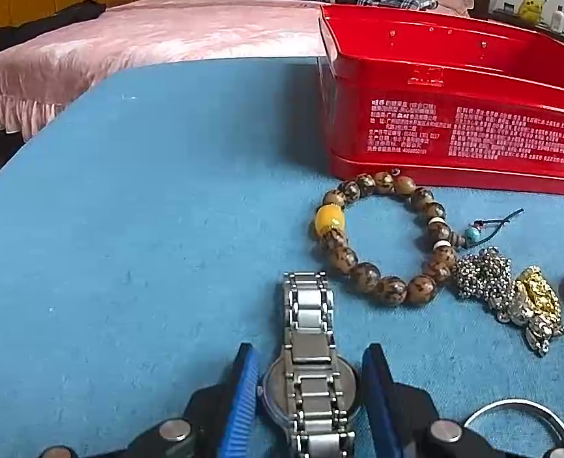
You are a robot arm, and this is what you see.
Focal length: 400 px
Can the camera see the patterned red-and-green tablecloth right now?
no
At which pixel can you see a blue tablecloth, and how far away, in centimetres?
(114, 237), 18.3 cm
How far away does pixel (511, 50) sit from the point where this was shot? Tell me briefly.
The estimated depth of pixel (511, 50) from the camera is 35.1 cm.
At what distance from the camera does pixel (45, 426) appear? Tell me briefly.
The depth of pixel (45, 426) is 10.6 cm.
